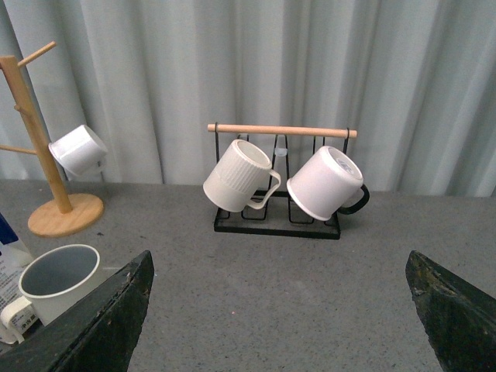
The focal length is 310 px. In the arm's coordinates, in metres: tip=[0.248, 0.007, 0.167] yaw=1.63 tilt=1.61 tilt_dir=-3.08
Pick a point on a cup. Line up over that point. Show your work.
Cup: pixel (58, 283)
Where the gripper would land: below the picture
Offset right in the picture ≈ -0.249 m
Offset up in the picture ≈ 0.202 m
Picture right, in the arm's axes = (cos(yaw), sin(yaw)) = (cos(1.63), sin(1.63)) = (-0.059, 0.998)
Picture up, in the arm's axes = (-sin(yaw), cos(yaw)) = (-0.998, -0.059)
Move = offset right × picture right + offset up × picture up = -0.249 × (-0.059, 0.998) + 0.202 × (-0.998, -0.059) = (-0.187, -0.260) m
New position = tip + move = (0.248, 0.007) + (-0.187, -0.260) = (0.061, -0.253) m
Length of the move = √((-0.187)² + (-0.260)²) = 0.320 m
Already lined up (within 0.02 m)? 0.320 ≥ 0.02, so no
